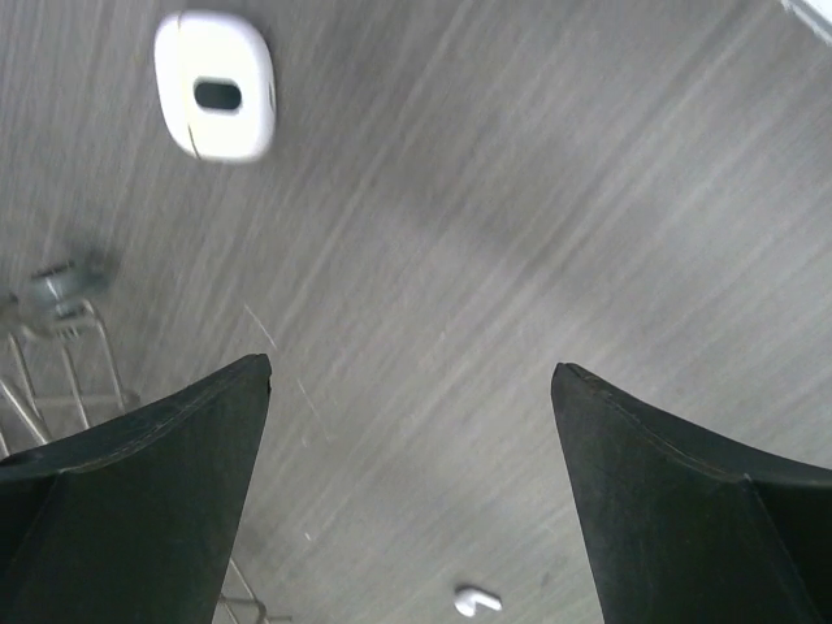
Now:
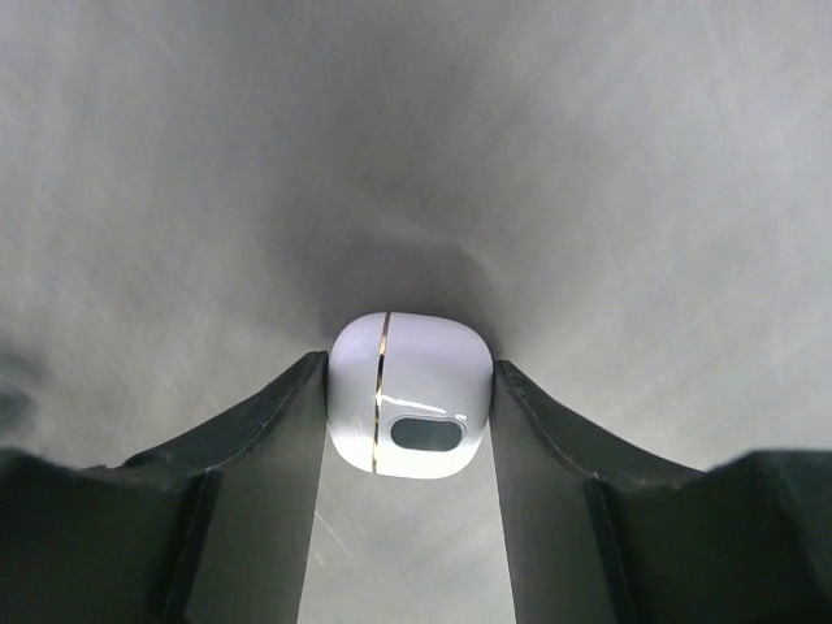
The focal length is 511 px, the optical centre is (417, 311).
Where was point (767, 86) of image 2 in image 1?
[548, 47]
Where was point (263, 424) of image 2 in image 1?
on the gripper
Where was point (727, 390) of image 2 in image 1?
[574, 254]
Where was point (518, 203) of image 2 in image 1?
[426, 121]
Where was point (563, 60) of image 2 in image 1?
[441, 35]
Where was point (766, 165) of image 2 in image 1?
[559, 92]
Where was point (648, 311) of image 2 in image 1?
[512, 193]
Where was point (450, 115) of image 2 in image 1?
[384, 68]
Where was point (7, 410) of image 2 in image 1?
[101, 279]
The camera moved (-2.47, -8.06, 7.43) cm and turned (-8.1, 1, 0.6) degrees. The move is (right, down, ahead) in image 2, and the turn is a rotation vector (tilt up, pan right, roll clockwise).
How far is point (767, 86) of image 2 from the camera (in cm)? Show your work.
Same point in image 1: (548, 47)
Lens distortion: small
Without the rotation = (548, 47) rotated by (8.1, -1, -0.6) degrees = (546, -52)
Parallax in x = 546 − 767 = -221 px
Pixels from centre = 546 − 417 = 129 px
Depth = (focal length × move right − pixels from centre × move ahead) ÷ parallax = (511 × (-2.47) − 129 × 7.43) ÷ (-221) = (-1262.17 − 958.47) ÷ (-221) = -2220.64 ÷ (-221) = 10.0 cm
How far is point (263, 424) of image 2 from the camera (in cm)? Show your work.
Same point in image 1: it moves with the camera, so can't triangulate
Estimated depth ≈ 9.2 cm
